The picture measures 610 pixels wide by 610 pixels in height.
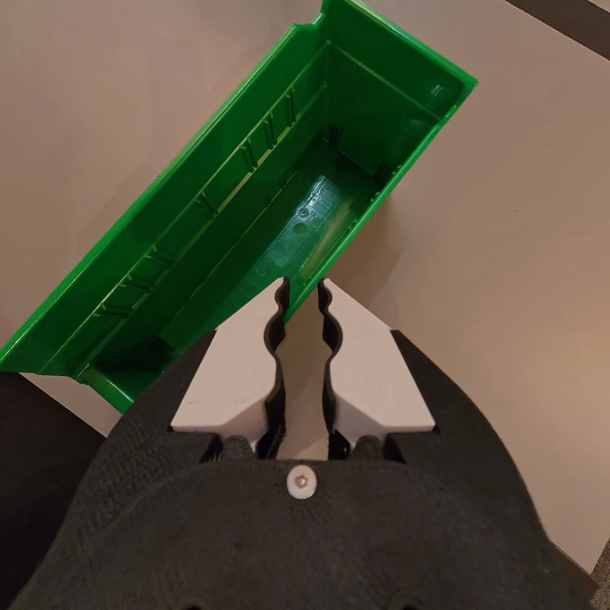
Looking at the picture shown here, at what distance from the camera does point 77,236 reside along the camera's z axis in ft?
0.79

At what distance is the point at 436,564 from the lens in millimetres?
40

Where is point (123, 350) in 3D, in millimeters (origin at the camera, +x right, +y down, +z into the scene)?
(-138, 35, 194)

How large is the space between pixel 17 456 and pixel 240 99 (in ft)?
1.11

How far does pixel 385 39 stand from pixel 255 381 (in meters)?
0.20

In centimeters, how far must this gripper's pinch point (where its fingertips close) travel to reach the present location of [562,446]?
26.8

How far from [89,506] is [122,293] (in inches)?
5.54

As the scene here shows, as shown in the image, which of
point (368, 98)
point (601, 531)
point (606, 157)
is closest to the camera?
point (368, 98)

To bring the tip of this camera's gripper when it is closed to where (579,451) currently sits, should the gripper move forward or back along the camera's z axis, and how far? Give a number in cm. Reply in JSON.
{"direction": "forward", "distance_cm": 6.6}

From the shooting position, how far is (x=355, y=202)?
236mm

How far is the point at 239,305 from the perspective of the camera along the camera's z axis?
0.23 m

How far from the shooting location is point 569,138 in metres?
0.25

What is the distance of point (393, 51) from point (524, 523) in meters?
0.22

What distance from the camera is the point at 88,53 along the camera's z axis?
0.850ft

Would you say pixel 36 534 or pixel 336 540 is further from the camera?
pixel 36 534

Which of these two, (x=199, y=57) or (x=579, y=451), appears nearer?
(x=579, y=451)

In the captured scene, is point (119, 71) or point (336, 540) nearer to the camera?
point (336, 540)

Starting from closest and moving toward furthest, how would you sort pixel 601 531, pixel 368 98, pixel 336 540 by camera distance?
1. pixel 336 540
2. pixel 368 98
3. pixel 601 531

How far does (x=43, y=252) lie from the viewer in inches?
9.41

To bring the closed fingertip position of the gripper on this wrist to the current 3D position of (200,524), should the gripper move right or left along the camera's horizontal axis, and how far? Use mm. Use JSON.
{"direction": "left", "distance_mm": 18}

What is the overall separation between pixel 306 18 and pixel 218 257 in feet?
0.88

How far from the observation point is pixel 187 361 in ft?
0.26

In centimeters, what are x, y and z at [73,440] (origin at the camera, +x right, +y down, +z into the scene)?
(-20.3, 11.9, 22.5)

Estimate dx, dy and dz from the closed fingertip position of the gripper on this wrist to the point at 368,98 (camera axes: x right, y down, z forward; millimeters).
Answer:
(44, -131, 29)

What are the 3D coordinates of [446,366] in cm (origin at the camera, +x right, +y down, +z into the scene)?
(12.6, 5.5, 22.7)

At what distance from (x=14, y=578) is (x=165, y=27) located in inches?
20.84

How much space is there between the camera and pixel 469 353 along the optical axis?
0.749ft
